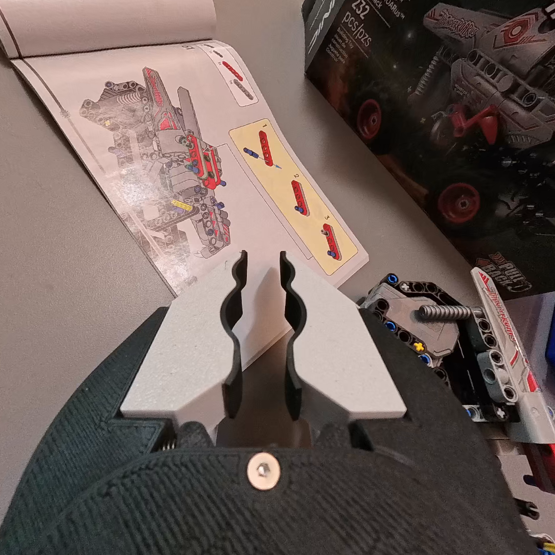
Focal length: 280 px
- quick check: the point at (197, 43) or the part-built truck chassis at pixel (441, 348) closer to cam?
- The part-built truck chassis at pixel (441, 348) is closer.
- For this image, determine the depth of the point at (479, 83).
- The depth is 6.9 in.
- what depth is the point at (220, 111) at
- 6.9 in from the camera.
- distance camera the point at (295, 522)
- About 1.7 in.
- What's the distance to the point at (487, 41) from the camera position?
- It's about 6.4 in away.
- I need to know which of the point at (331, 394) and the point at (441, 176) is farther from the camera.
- The point at (441, 176) is more distant.
